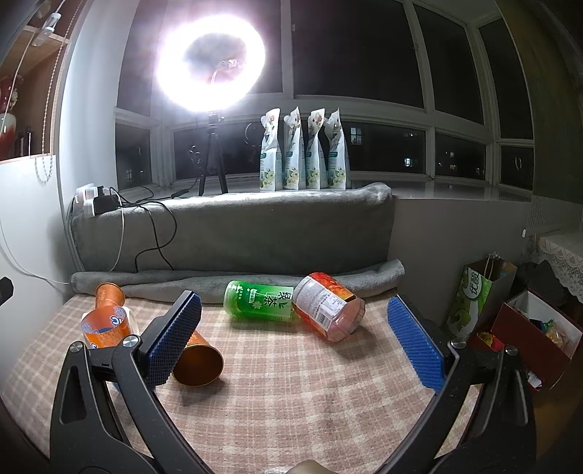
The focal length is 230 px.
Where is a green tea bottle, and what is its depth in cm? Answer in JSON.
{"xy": [246, 300], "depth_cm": 35.4}
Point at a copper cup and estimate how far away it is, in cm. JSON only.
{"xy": [199, 366], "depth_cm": 25.3}
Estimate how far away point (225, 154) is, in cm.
115.3
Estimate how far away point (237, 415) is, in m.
0.191
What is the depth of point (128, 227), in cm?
41.2
